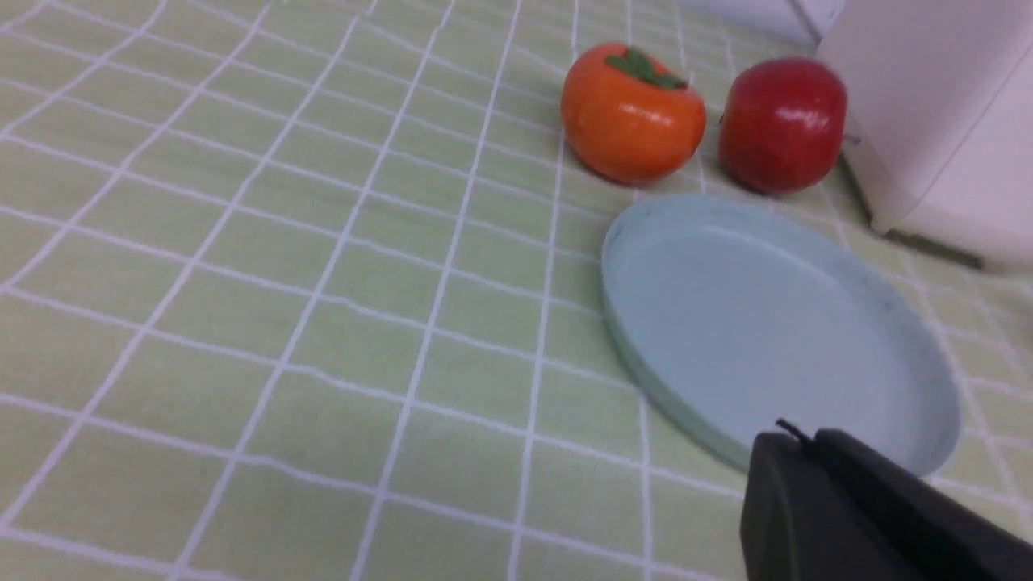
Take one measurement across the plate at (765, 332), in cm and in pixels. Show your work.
Actual span ~ 18.3 cm
Edge pixels: (609, 231), (942, 465)
Span in the image = sqrt((942 - 609)**2 + (465 - 231)**2) = 407 px
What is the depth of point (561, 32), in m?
0.57
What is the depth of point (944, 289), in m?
0.47
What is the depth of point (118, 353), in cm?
24.6
